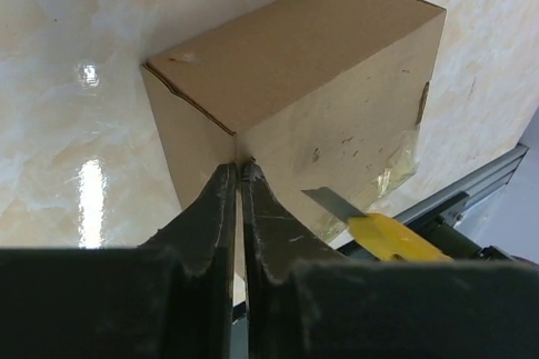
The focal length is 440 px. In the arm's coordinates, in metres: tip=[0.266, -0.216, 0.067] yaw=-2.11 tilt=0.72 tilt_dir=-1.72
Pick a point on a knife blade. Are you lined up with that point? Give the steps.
Knife blade: pixel (328, 201)
Where the gripper would land if lowered straight down: (197, 140)
Gap right in the image: about 0.037 m
Gap up in the image: about -0.028 m
Image right, in the arm's axes = (cos(yaw), sin(yaw)) = (cos(-2.11), sin(-2.11)) = (-0.513, -0.858)
Image up, in the arm's axes = (-sin(yaw), cos(yaw)) = (0.858, -0.513)
Move = gap right * image right + gap up * image up = 0.037 * (-0.513, -0.858) + (-0.028) * (0.858, -0.513) = (-0.043, -0.017) m
New position = tip + move = (0.266, -0.216) + (-0.043, -0.017) = (0.223, -0.233) m
Distance to move = sqrt((-0.043)^2 + (-0.017)^2) = 0.046 m
Lined up (within 0.02 m)? 0.046 >= 0.02, so no
